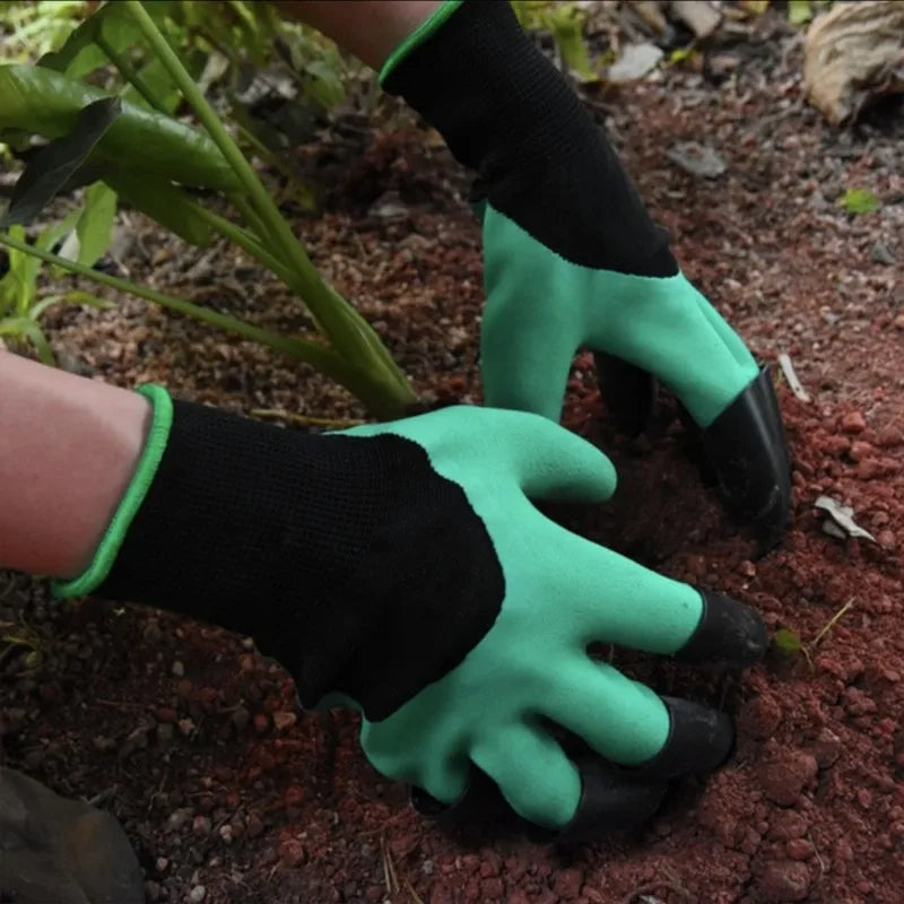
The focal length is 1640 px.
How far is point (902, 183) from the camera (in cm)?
87.3
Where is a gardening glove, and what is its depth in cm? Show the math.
Location: (431, 596)
Edge pixels: (142, 466), (730, 737)
Apparent size = √((730 - 142)² + (737 - 466)²) = 647 px
Physical size ≈ 24.1 cm
Depth = focal length · physical size / apparent size = 1640 · 24.1 / 647 = 61.1 cm
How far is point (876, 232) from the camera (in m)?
0.850
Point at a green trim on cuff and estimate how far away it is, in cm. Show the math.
Location: (128, 498)
Edge pixels: (83, 596), (171, 399)
Apparent size = √((171 - 83)² + (596 - 399)²) = 216 px
Physical size ≈ 7.6 cm
Depth = focal length · physical size / apparent size = 1640 · 7.6 / 216 = 57.7 cm
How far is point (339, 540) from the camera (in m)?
0.601
